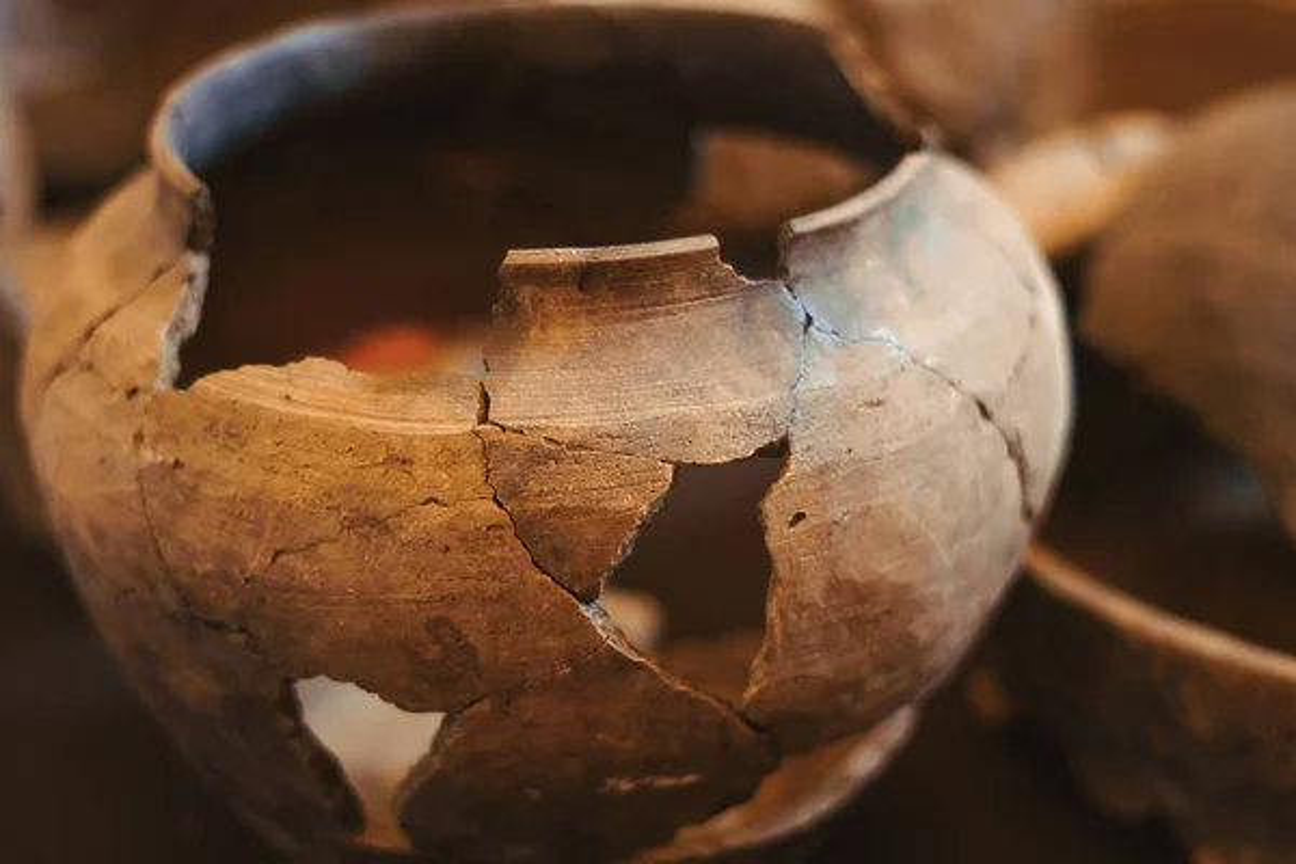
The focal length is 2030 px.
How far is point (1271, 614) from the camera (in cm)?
55.0
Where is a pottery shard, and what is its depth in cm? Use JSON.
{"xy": [903, 448], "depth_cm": 38.1}
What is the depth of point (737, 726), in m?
0.39
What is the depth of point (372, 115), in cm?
51.7
